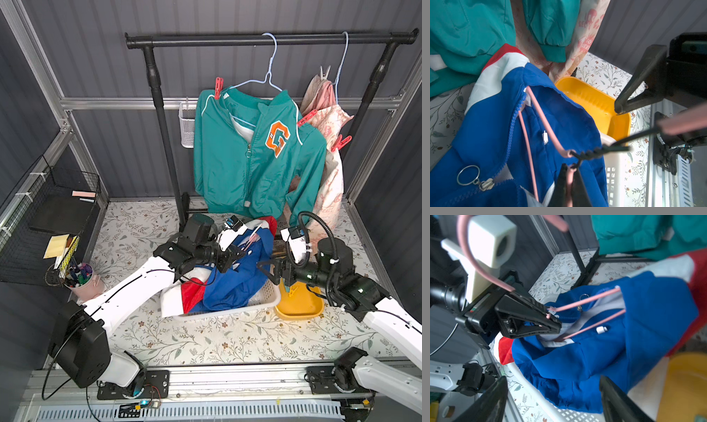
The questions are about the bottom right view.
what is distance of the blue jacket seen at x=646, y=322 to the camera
13.6 cm

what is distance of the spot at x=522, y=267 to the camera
69.8 cm

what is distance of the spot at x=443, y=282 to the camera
13.5 cm

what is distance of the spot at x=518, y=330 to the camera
15.8 cm

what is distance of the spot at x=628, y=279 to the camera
14.3 cm

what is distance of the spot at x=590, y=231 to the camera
58.8 cm

